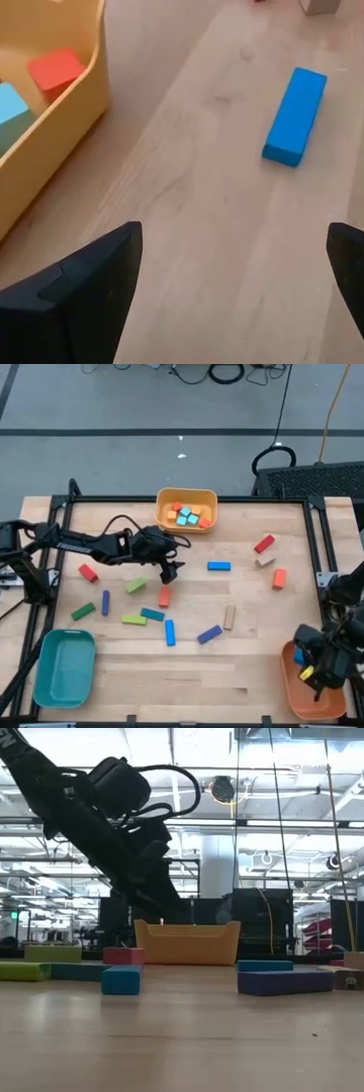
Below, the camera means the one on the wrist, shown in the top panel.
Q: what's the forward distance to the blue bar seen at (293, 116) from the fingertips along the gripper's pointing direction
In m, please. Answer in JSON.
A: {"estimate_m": 0.122}
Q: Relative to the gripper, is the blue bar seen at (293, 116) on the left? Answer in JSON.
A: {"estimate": false}
